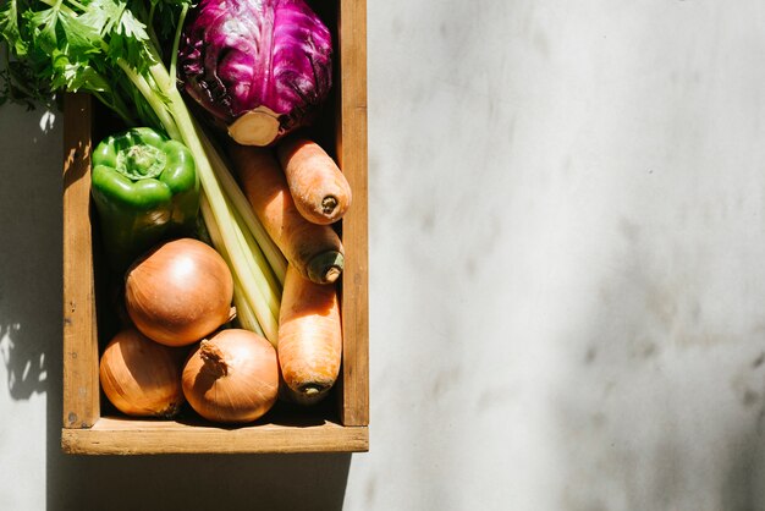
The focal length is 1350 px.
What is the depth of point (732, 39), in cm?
118.5
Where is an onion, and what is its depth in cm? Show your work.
Location: (179, 292)
Edges: (130, 316), (229, 269)
Apparent size = sqrt((229 - 130)^2 + (316 - 269)^2) = 110 px
Actual size: about 7.9 cm
Depth = focal length * actual size / apparent size = 1350 * 7.9 / 110 = 97.0 cm
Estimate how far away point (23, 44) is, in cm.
95.4
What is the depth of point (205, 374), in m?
0.973
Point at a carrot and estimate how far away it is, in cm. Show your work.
Location: (286, 216)
Edges: (232, 143), (334, 280)
Apparent size = sqrt((334 - 232)^2 + (280 - 143)^2) = 171 px
Actual size: about 12.6 cm
Depth = focal length * actual size / apparent size = 1350 * 12.6 / 171 = 99.5 cm
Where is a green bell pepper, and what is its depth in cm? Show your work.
Location: (142, 192)
Edges: (125, 269), (150, 128)
Apparent size = sqrt((150 - 125)^2 + (269 - 128)^2) = 143 px
Actual size: about 10.3 cm
Depth = focal length * actual size / apparent size = 1350 * 10.3 / 143 = 97.2 cm
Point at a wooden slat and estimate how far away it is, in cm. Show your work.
Location: (78, 270)
Edges: (76, 94), (81, 427)
Apparent size = sqrt((81 - 76)^2 + (427 - 94)^2) = 333 px
Actual size: about 24.0 cm
Depth = focal length * actual size / apparent size = 1350 * 24.0 / 333 = 97.3 cm
